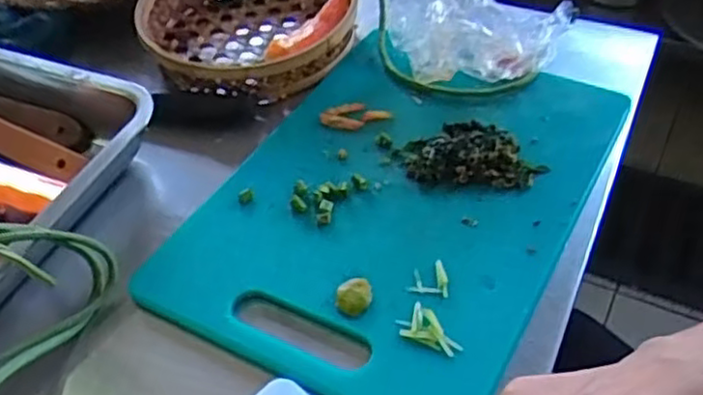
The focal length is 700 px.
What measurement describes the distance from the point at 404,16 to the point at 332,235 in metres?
0.23

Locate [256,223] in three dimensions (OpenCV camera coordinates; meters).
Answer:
(-0.069, 0.019, 0.514)

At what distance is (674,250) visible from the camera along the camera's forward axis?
1.66 m

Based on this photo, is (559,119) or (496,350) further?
(559,119)

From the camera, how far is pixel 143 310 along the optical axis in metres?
0.48

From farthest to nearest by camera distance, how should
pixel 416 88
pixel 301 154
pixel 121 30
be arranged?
1. pixel 121 30
2. pixel 416 88
3. pixel 301 154

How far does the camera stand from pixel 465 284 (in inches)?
18.28

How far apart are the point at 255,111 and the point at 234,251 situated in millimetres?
161

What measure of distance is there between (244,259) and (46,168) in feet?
0.62

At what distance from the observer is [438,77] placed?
603 millimetres

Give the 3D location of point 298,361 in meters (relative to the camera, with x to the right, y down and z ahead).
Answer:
(-0.032, 0.101, 0.430)

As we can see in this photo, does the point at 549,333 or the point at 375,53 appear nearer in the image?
the point at 549,333

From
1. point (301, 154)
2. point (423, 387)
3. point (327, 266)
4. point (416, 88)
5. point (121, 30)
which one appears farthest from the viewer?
point (121, 30)

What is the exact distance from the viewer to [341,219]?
1.683 ft

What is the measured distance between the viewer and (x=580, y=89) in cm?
61.1

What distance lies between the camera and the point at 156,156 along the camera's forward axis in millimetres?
593

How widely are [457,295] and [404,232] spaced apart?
0.220ft

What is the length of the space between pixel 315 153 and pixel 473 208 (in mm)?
135

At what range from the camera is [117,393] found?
442 millimetres

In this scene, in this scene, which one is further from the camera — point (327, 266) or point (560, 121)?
point (560, 121)

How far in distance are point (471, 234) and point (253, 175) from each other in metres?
0.17

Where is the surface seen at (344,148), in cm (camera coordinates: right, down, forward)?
(-0.6, -3.9, 56.4)

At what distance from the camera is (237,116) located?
603mm
